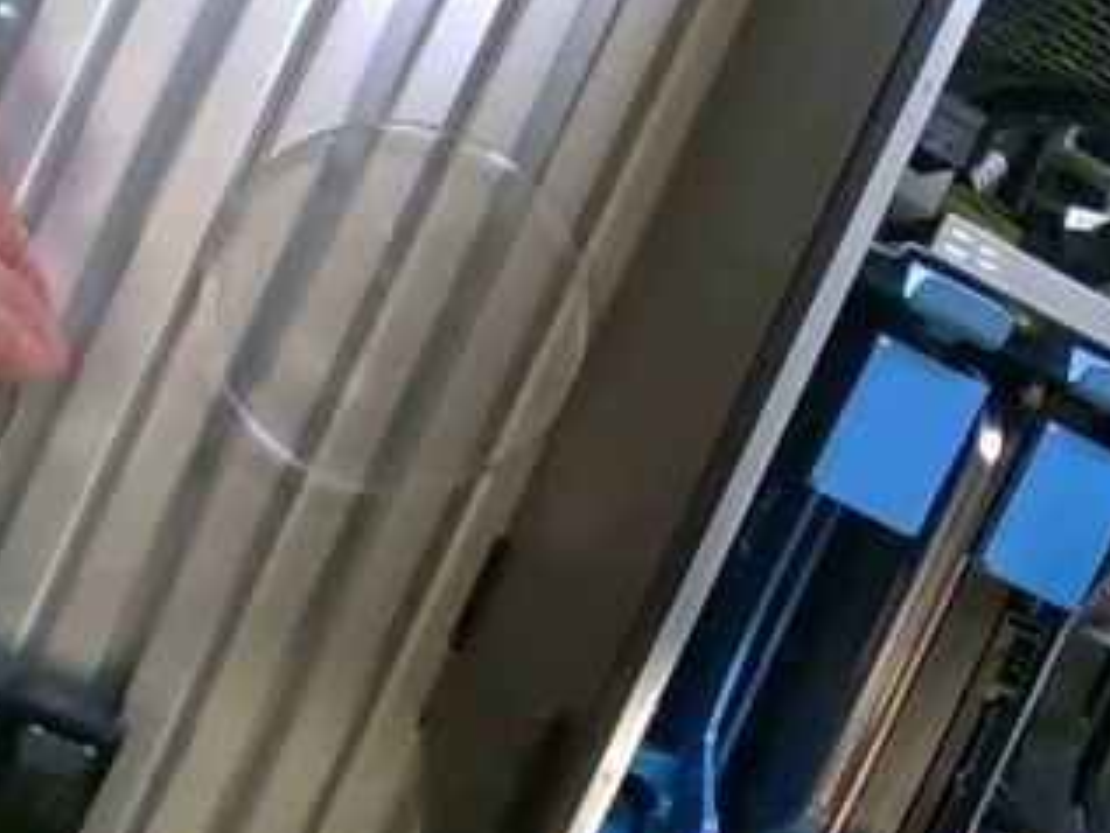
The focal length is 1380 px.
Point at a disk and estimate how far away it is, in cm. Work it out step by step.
Location: (397, 309)
Opposite edges: (377, 493), (414, 124)
Size in the image = sqrt((414 - 377)^2 + (493 - 124)^2) = 371 px
Real size: about 9.4 cm
Distance = focal length * real size / size in the image = 1380 * 9.4 / 371 = 35.0 cm
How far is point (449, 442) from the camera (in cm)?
35.7
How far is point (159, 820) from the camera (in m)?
0.352
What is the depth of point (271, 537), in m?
0.350
